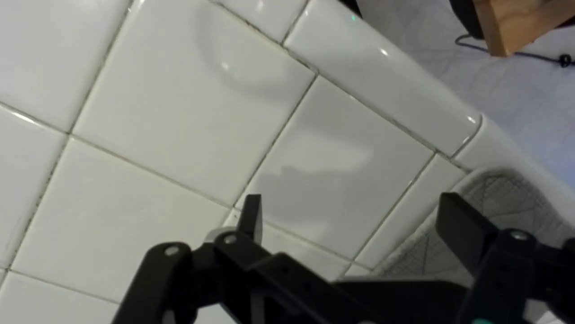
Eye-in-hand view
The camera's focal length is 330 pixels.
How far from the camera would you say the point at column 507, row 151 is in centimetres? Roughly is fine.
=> In camera coordinates, the point at column 507, row 151 has a depth of 25 cm.
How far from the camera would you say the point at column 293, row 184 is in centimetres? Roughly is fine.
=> In camera coordinates, the point at column 293, row 184 has a depth of 24 cm.
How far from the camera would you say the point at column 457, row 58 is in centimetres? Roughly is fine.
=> In camera coordinates, the point at column 457, row 58 has a depth of 114 cm.
